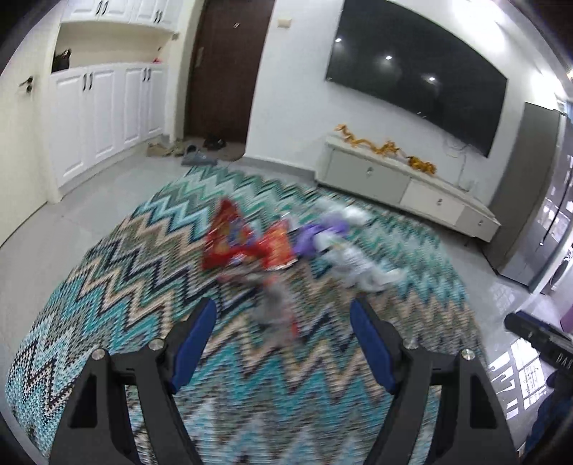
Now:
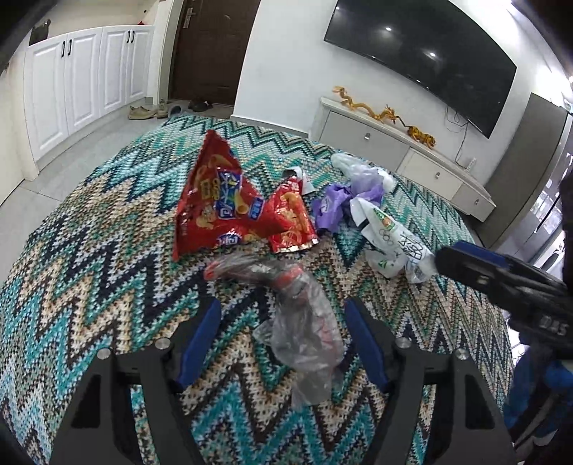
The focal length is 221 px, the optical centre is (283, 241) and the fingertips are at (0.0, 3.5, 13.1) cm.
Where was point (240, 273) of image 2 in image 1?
[243, 278]
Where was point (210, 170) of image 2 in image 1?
[224, 218]
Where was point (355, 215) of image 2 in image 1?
[317, 244]
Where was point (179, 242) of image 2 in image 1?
[205, 260]
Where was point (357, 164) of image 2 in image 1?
[334, 205]
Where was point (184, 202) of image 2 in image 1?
[207, 236]
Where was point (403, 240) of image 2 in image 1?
[347, 259]
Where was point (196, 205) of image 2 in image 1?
[216, 238]
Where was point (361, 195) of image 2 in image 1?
[327, 230]
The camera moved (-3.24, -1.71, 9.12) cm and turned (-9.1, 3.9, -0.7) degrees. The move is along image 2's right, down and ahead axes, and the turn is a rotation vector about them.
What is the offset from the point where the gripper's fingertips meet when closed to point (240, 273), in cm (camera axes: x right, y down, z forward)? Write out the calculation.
Same point in image 1: (243, 278)
Lens distortion: small
Without the rotation = (243, 278) rotated by (9.1, -3.9, 0.7) degrees = (228, 242)
Parallax in y = 242 - 273 = -31 px
Pixels from centre = 242 - 241 = 1 px
Depth = (focal length * move down - pixels from centre * move ahead) / parallax = (221 * (-1.71) - 1 * 9.12) / (-31) = (-377.91 - 9.12) / (-31) = -387.03 / (-31) = 12.5 cm
Right of the camera = (x - centre x) * depth / focal length = (240 - 283) * 12.5 / 221 = -2.4 cm
Down from the camera = (y - centre y) * depth / focal length = (273 - 241) * 12.5 / 221 = 1.8 cm
Offset = (right, down, depth) - fingertips = (-2.4, 1.8, 12.5) - (0.0, 3.5, 13.1) = (-2.4, -1.7, -0.6) cm
Between the fingers? maybe
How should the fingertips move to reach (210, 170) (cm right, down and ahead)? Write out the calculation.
Same point in image 1: (224, 218)
Lens distortion: too large to triangulate
Depth ≈ 13.2 cm
Right of the camera ≈ -4.7 cm
Down from the camera ≈ -4.6 cm
Offset = (right, down, depth) - fingertips = (-4.7, -4.6, 13.2) - (0.0, 3.5, 13.1) = (-4.7, -8.1, 0.1) cm
Between the fingers? no
